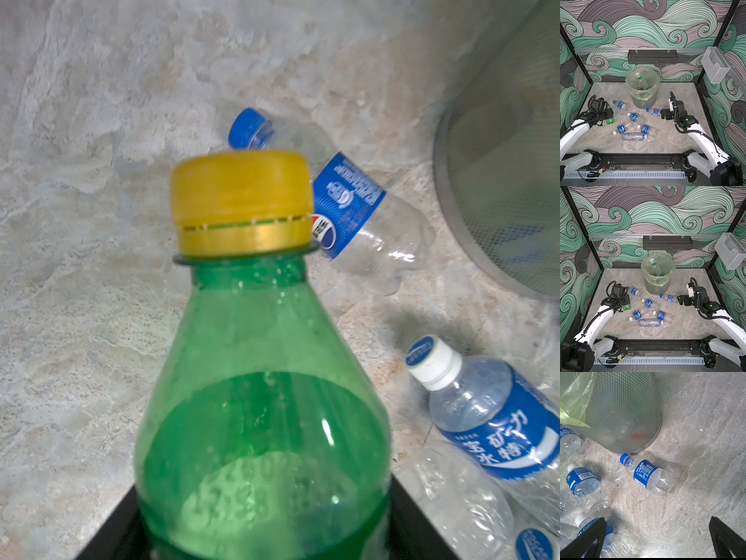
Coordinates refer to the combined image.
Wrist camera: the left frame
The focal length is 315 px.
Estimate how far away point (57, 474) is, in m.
0.202
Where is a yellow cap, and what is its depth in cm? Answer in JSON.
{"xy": [242, 199], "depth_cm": 6.2}
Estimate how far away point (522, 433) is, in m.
0.188
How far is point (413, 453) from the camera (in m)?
0.240
